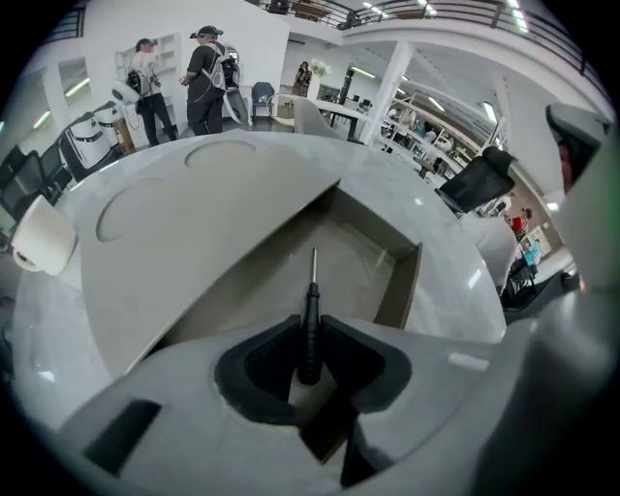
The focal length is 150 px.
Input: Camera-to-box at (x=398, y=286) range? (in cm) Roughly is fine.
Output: 12
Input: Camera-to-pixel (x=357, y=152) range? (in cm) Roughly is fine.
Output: 34
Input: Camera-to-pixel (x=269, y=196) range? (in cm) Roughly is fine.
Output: 11
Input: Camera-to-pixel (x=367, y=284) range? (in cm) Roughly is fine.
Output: 13
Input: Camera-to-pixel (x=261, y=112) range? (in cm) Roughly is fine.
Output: 235
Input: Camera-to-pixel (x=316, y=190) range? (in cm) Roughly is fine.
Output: 12
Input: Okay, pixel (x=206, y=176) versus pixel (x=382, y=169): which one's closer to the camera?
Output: pixel (x=206, y=176)
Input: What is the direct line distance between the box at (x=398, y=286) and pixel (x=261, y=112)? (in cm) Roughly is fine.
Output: 375
